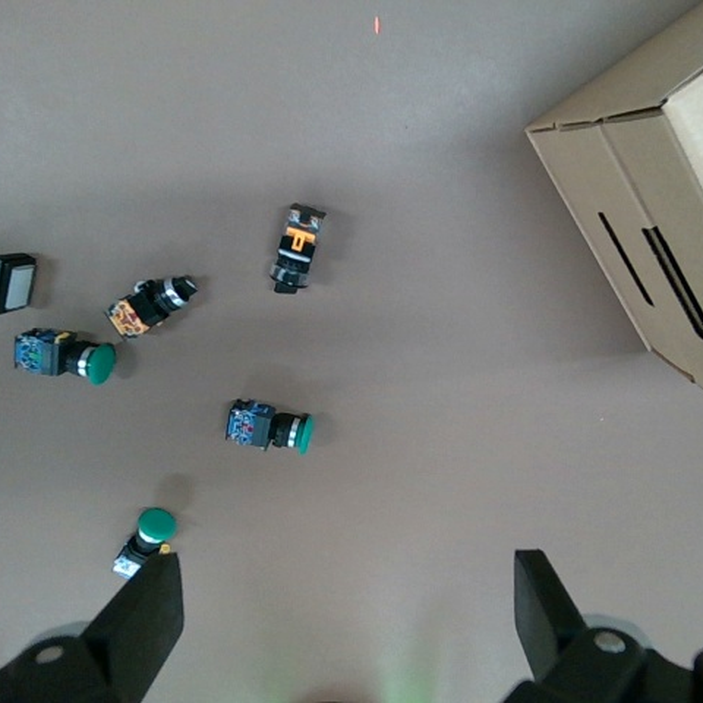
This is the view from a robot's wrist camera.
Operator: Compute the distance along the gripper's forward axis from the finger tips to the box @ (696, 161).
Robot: 0.098 metres.
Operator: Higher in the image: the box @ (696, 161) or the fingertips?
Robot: The box @ (696, 161).
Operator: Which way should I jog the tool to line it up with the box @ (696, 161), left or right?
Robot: Right.
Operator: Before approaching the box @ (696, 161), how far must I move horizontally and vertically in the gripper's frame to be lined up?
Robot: 0.148 metres right, 0.134 metres up.
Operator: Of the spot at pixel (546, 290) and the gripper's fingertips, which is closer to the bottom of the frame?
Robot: The gripper's fingertips.
